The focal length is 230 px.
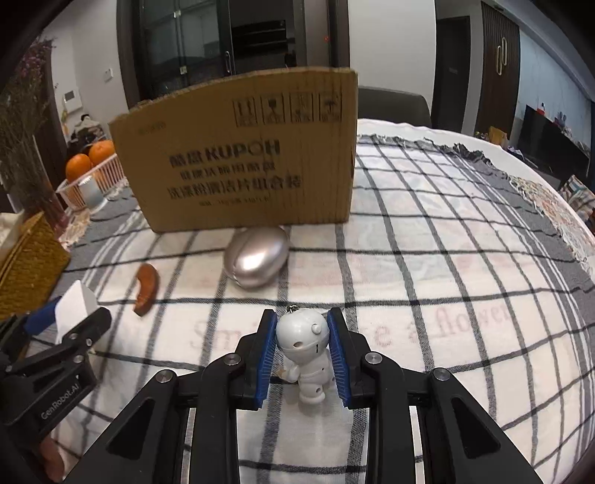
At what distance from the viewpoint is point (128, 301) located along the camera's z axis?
17.3 cm

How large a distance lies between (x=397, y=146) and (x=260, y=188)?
14.13 inches

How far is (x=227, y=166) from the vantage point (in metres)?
0.181

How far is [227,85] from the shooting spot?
12.8 centimetres

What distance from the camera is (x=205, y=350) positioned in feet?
0.472

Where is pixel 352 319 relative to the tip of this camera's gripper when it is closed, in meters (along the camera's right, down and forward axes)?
(0.036, 0.009, 0.028)

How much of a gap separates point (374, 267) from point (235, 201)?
14.1 centimetres

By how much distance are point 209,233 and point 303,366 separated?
0.182m

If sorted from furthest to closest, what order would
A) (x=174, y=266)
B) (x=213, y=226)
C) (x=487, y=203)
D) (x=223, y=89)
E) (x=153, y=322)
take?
(x=487, y=203) → (x=213, y=226) → (x=174, y=266) → (x=153, y=322) → (x=223, y=89)

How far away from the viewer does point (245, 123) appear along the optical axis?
0.152 m

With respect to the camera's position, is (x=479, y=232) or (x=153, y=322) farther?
(x=479, y=232)

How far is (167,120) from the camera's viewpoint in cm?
14.3

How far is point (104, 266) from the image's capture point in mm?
208

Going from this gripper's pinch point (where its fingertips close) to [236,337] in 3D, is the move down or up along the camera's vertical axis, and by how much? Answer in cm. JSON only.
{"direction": "down", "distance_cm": 2.1}

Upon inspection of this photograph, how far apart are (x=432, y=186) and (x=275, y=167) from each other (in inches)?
9.57

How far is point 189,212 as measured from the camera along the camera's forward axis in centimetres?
21.7

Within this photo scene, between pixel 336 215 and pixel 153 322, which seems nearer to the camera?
pixel 153 322

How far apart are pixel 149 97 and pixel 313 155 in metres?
1.847

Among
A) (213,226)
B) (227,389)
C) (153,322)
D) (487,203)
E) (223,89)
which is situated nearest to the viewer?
(227,389)

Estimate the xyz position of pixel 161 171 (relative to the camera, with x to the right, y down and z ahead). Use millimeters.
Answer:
(-133, -81, 179)

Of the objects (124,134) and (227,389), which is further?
(124,134)

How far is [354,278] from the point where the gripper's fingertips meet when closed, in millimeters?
71

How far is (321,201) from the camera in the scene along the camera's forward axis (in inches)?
8.29

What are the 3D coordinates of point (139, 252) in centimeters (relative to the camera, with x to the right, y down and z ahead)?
(-18.9, -0.5, 22.1)

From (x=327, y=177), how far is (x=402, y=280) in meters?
0.109

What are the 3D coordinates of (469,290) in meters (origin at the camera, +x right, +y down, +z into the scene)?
(0.151, 0.031, 0.163)

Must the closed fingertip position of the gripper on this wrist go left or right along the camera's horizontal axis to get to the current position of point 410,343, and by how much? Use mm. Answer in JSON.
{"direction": "right", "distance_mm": 76}
